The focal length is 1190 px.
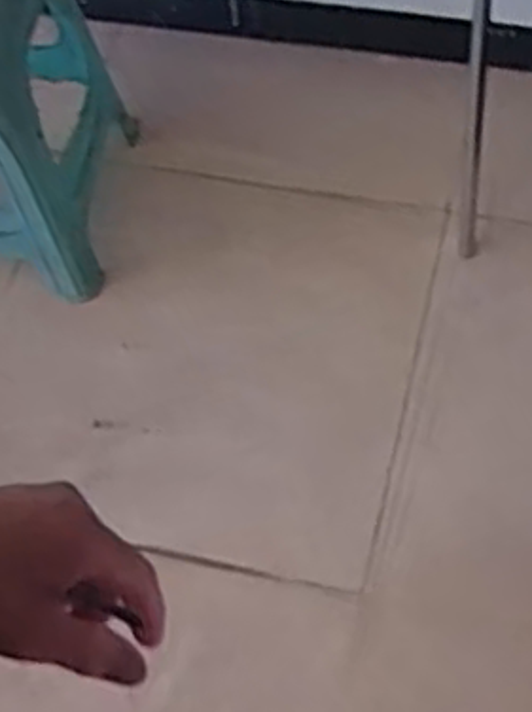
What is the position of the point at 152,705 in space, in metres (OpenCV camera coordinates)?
(-0.135, 0.415, 1.414)

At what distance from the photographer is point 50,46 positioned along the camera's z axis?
1741 millimetres

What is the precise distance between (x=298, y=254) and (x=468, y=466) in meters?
0.396

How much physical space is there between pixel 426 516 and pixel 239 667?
29.1 cm

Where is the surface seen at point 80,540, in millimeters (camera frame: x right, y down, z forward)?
(-78, 77, 499)

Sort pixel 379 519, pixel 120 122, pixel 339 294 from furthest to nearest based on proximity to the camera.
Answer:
pixel 120 122
pixel 339 294
pixel 379 519

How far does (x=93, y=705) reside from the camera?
4.590ft

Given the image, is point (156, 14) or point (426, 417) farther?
point (156, 14)

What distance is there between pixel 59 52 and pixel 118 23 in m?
0.233

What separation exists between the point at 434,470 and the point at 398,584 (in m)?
0.162

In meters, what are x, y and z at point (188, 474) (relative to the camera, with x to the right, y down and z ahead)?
(-0.099, 0.150, 1.515)

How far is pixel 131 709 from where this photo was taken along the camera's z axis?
1411mm

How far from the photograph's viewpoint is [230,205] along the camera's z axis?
173.1 centimetres

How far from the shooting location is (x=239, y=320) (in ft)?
5.223

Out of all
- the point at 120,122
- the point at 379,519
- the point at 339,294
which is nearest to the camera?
the point at 379,519

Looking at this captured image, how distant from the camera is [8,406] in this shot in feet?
5.252

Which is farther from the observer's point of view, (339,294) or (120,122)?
(120,122)

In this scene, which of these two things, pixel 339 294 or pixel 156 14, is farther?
pixel 156 14

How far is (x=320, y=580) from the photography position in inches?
56.60

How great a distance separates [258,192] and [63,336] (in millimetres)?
365

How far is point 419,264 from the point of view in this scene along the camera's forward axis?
1.642 metres

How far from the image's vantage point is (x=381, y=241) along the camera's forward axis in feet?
5.515

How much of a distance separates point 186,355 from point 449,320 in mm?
356
